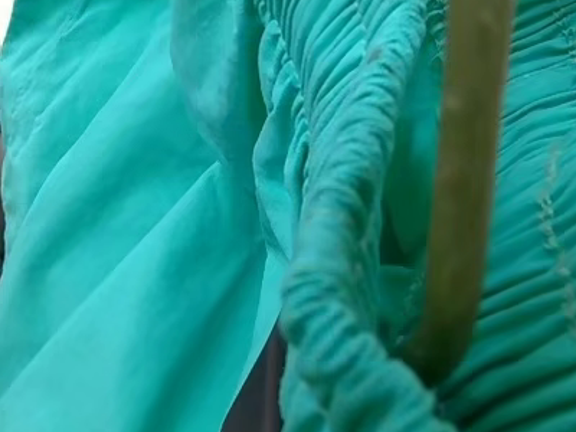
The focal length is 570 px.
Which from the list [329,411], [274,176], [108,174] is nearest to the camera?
[329,411]

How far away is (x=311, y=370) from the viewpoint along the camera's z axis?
0.06 metres

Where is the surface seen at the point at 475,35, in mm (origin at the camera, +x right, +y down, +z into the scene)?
(19, -18, 59)

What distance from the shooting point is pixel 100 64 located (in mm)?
169

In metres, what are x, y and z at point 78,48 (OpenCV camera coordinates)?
(-0.065, -0.052, 0.178)

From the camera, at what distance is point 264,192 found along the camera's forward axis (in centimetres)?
10.1

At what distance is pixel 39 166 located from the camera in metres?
0.16

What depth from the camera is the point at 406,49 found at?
0.214 ft

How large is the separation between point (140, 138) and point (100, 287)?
0.04m

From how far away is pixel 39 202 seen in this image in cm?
14.6

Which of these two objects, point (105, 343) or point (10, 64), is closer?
point (105, 343)

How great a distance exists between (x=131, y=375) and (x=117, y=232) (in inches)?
1.66

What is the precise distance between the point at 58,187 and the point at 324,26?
93 millimetres

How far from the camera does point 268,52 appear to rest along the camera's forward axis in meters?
0.10

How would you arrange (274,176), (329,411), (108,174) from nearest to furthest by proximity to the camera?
(329,411) < (274,176) < (108,174)

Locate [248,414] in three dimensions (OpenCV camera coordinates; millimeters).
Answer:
(-5, 24, 67)

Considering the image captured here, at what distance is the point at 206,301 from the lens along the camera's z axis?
0.11 m

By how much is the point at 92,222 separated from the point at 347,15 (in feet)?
0.29

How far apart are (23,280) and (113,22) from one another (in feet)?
0.29

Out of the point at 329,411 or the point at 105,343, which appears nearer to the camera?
the point at 329,411

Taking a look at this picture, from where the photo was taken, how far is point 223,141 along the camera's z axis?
0.384 feet

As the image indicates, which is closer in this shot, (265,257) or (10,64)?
(265,257)
